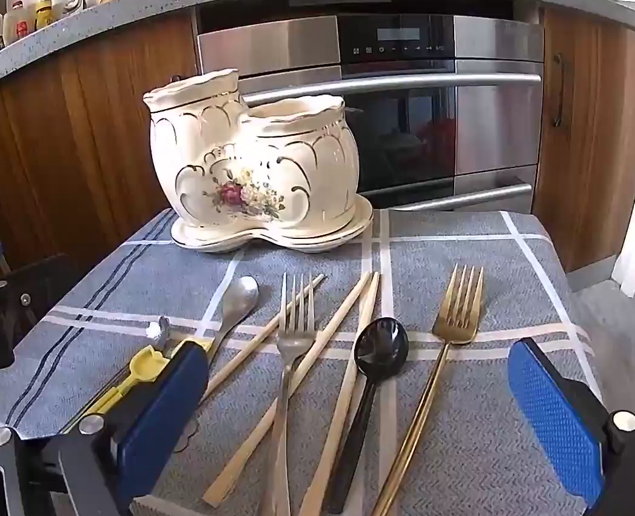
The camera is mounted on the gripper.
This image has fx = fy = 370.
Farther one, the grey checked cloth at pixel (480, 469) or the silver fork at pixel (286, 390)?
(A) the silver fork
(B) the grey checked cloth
A
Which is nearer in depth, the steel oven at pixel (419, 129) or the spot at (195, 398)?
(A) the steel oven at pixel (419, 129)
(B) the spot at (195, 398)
B
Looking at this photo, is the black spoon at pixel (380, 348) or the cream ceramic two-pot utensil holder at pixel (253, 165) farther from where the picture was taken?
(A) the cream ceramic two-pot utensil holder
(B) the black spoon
A
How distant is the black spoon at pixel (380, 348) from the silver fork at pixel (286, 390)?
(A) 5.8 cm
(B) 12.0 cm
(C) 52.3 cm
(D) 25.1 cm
A
